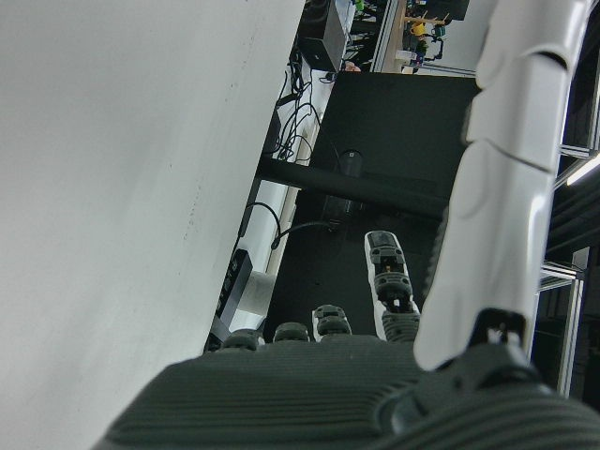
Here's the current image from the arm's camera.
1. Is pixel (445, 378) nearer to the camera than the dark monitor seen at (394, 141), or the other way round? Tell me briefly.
Pixel (445, 378), by the look of it.
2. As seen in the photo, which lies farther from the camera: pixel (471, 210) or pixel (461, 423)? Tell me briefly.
It would be pixel (471, 210).
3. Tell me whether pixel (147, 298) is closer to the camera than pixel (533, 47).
No
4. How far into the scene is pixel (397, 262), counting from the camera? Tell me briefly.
It's about 0.237 m away.
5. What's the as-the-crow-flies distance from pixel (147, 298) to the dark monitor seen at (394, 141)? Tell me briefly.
Roughly 0.503 m in a straight line.
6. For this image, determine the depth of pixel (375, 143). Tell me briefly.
About 0.734 m from the camera.
